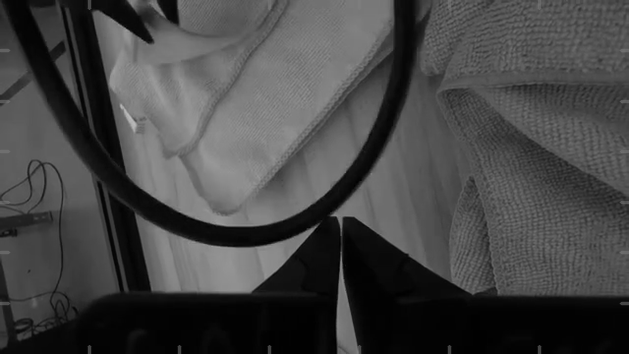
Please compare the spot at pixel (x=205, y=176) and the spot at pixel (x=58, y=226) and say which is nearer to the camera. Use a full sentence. Comparing the spot at pixel (x=205, y=176) and the spot at pixel (x=58, y=226), the smaller distance from the camera belongs to the spot at pixel (x=205, y=176).
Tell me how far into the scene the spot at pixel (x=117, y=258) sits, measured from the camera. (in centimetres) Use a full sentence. The spot at pixel (x=117, y=258) is at a depth of 28.0 centimeters.
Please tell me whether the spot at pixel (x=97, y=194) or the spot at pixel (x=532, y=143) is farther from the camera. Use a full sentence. Between the spot at pixel (x=97, y=194) and the spot at pixel (x=532, y=143), the more distant from the lens is the spot at pixel (x=97, y=194).
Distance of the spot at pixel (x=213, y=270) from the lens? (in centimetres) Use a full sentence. The spot at pixel (x=213, y=270) sits 24.9 centimeters from the camera.
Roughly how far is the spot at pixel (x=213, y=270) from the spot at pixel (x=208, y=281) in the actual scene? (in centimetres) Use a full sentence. As the crow flies, the spot at pixel (x=213, y=270) to the spot at pixel (x=208, y=281) is 1.1 centimeters.
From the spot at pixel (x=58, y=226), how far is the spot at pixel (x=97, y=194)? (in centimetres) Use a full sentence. The real-world distance between the spot at pixel (x=58, y=226) and the spot at pixel (x=97, y=194) is approximately 225.3 centimeters.
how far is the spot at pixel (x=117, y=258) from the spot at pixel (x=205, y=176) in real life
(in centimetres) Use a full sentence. The spot at pixel (x=117, y=258) lies at a distance from the spot at pixel (x=205, y=176) of about 13.2 centimeters.
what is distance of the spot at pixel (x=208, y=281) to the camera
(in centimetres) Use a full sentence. The camera sees the spot at pixel (x=208, y=281) at a depth of 25.2 centimeters.
